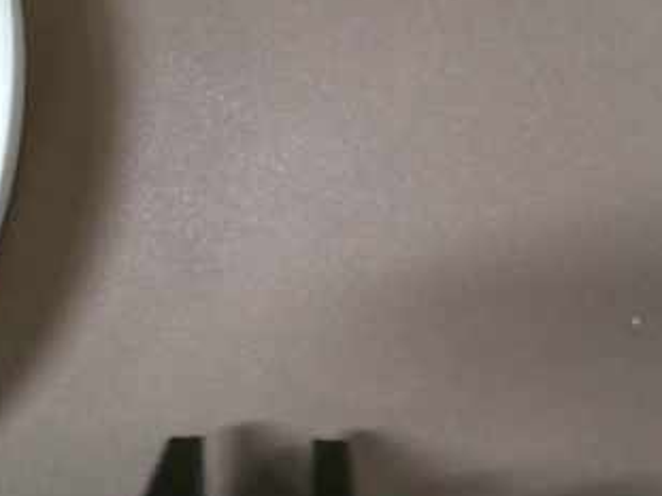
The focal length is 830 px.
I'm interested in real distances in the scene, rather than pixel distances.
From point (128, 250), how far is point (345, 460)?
6.7 centimetres

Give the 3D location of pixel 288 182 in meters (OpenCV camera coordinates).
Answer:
(-0.009, -0.014, 0.172)

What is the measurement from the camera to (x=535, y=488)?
164 mm

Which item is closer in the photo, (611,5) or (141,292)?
(611,5)

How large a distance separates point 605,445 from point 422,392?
36 millimetres

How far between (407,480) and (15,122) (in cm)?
10.5

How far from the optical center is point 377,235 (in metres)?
0.169

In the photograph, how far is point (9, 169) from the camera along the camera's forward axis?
0.160 meters

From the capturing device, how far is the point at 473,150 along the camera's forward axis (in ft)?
0.540

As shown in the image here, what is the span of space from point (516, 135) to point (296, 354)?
6.3cm

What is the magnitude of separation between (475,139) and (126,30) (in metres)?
0.080

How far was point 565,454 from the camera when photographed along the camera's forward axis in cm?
16.3

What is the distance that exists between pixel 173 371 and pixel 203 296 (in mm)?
17

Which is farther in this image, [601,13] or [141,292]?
[141,292]

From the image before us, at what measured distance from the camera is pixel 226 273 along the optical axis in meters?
0.175

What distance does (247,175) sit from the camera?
174 mm

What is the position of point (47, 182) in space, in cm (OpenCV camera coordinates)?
(-6.4, -1.5, 18.3)

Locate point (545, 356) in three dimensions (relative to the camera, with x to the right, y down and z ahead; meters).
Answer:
(0.042, 0.021, 0.163)

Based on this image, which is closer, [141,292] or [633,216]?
[633,216]

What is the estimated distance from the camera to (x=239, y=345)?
17.5 cm

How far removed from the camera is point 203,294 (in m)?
0.176
